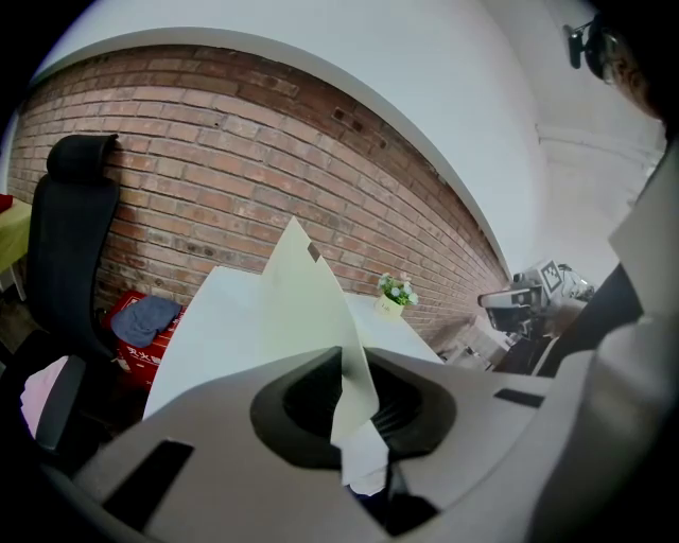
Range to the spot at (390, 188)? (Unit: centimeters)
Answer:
60.4cm
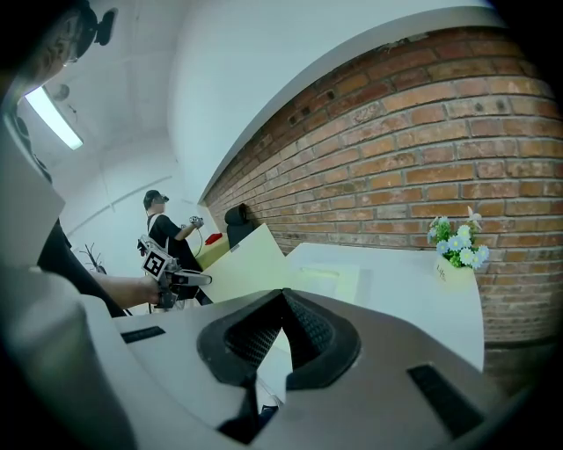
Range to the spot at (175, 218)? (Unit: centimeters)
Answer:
207.0cm
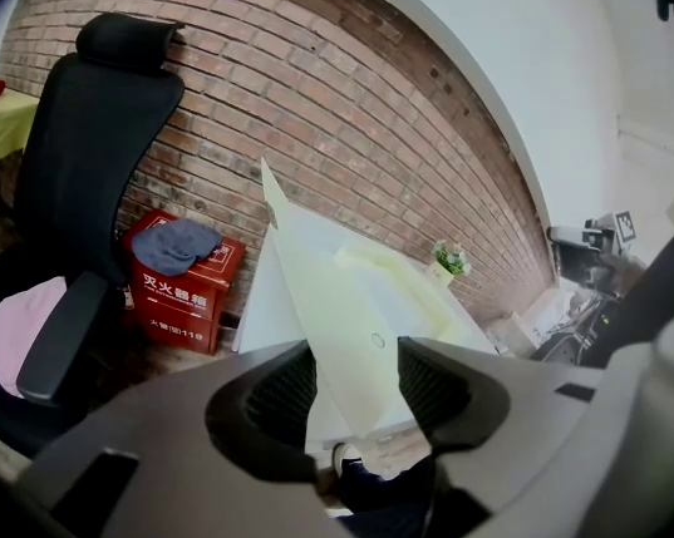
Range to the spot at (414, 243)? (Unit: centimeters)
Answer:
82.2cm
